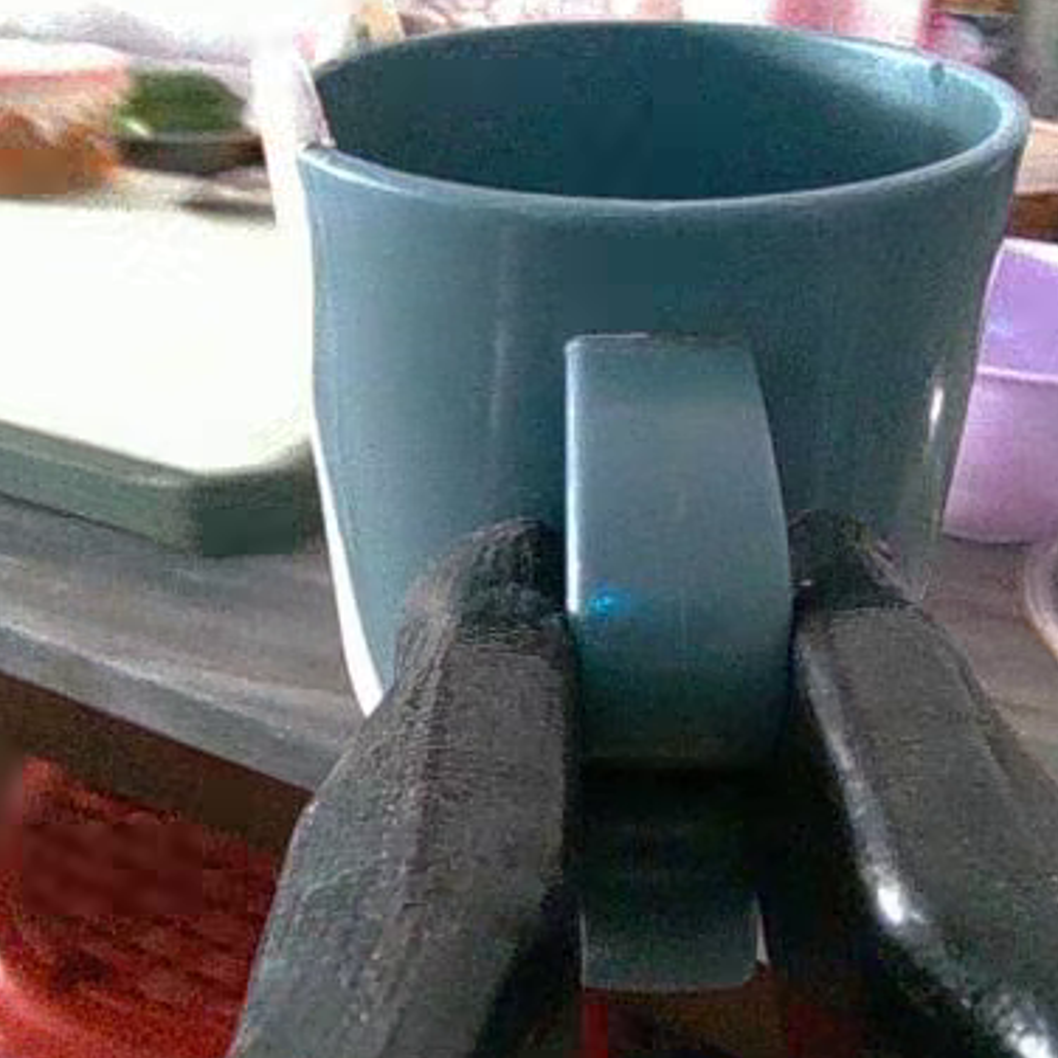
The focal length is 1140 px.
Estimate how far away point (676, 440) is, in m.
0.08
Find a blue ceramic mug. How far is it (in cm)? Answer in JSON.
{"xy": [648, 277], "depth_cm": 8.8}
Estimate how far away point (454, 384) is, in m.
0.10
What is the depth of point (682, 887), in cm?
8.3
